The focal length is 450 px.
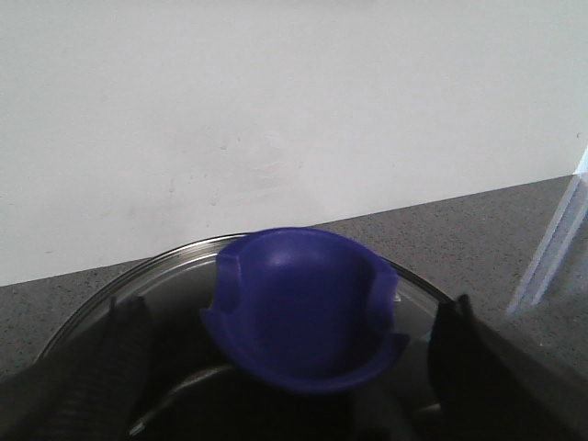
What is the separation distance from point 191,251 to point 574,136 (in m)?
0.611

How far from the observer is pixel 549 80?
53.7cm

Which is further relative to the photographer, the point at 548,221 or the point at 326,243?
the point at 548,221

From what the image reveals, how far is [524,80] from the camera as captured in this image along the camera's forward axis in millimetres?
517

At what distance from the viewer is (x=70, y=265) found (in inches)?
15.32

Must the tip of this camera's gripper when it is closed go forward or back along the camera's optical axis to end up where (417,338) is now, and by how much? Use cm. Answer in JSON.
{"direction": "forward", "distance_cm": 6.3}

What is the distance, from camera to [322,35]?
1.253 ft

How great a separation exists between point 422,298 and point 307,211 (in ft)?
0.945

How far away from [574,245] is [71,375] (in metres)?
0.570

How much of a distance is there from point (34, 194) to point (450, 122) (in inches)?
16.13

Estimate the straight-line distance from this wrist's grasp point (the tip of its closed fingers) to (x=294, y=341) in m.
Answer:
0.014

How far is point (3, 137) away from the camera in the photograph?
1.032ft

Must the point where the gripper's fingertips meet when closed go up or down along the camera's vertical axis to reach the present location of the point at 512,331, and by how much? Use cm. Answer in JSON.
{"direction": "down", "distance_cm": 7.9}

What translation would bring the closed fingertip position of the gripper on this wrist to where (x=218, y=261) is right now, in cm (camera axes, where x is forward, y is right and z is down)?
(2.0, -2.3, -1.5)

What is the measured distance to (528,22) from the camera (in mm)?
473

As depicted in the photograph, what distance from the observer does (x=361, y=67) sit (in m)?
0.415

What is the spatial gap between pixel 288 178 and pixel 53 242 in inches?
8.29

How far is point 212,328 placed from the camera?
115 millimetres

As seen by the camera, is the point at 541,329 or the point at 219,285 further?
the point at 541,329

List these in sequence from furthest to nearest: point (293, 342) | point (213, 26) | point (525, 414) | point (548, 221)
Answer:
point (548, 221)
point (213, 26)
point (293, 342)
point (525, 414)

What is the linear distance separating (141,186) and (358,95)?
21.3 cm

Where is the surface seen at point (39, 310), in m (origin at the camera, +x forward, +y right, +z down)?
(0.354, -0.197, 0.083)

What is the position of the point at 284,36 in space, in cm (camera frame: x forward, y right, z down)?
(36.7, -0.8, -13.4)

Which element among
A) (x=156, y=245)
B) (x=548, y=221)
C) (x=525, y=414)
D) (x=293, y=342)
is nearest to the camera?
(x=525, y=414)

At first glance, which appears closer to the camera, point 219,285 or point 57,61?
point 219,285

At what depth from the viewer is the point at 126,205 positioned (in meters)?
0.382

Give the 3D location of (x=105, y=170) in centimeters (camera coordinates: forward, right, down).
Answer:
(35.8, -14.9, -2.5)
